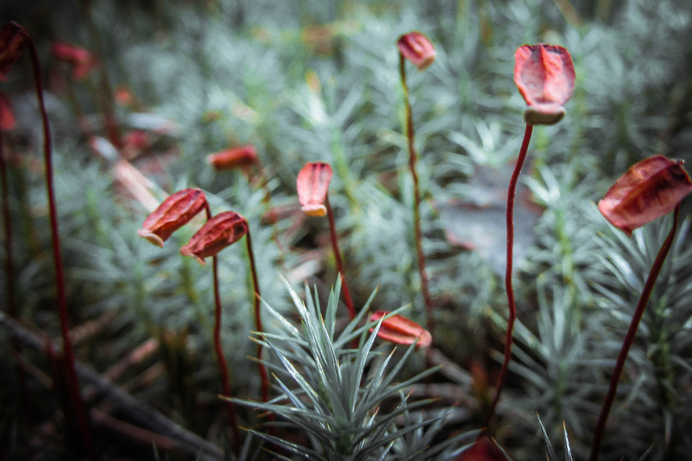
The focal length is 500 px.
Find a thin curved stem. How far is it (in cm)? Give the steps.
Location: (58, 260)
Endpoints: (29, 37), (89, 453)
Span in pixels = √((89 - 29)² + (453 - 37)²) = 420 px
Real span ≈ 2.8 cm
Distance = focal length · real span / span in pixels = 500 · 2.8 / 420 = 3.3 cm
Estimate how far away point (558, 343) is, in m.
0.035
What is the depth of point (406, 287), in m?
0.041
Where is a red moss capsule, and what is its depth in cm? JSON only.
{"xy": [646, 192], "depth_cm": 2.3}
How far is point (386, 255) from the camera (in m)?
0.044
